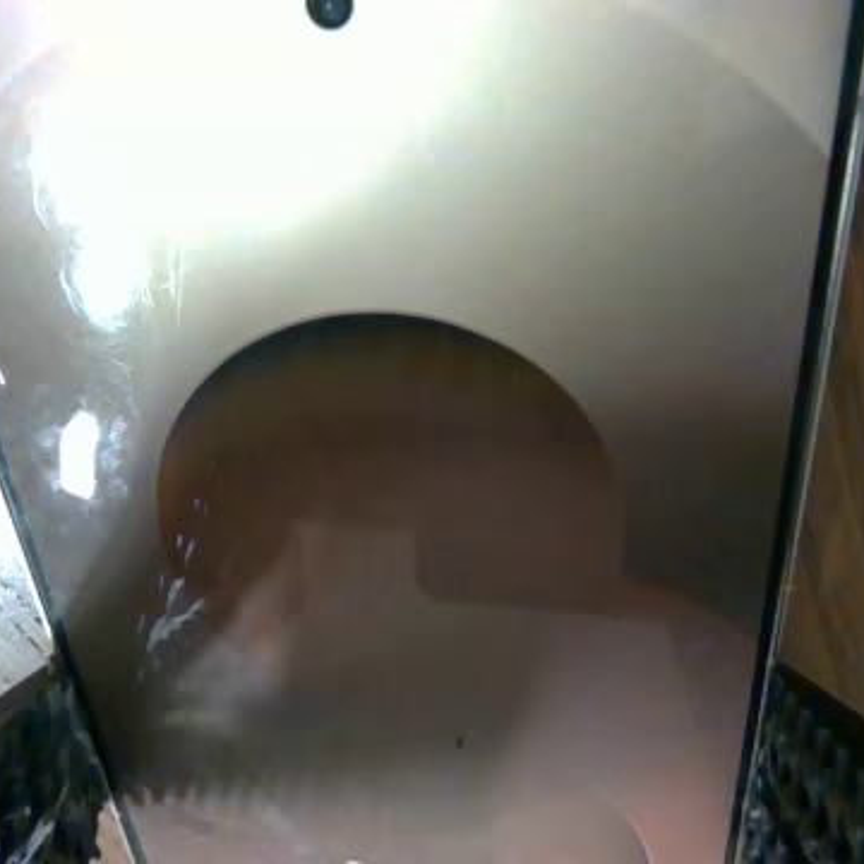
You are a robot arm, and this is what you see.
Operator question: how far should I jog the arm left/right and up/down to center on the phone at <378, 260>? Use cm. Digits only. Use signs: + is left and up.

(0, 6)

